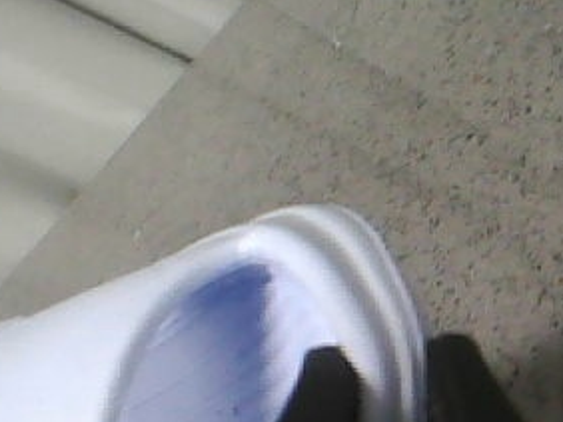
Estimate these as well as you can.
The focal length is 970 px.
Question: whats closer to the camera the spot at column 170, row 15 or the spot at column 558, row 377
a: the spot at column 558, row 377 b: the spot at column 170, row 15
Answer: a

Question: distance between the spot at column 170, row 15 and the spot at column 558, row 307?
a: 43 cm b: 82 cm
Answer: a

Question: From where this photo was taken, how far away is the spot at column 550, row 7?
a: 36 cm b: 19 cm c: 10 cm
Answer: a

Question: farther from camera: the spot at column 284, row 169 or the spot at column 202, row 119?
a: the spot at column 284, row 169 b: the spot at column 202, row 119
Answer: b

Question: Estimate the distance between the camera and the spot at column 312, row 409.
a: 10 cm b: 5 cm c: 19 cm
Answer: a

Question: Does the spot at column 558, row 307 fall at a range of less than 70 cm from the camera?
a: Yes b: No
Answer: a

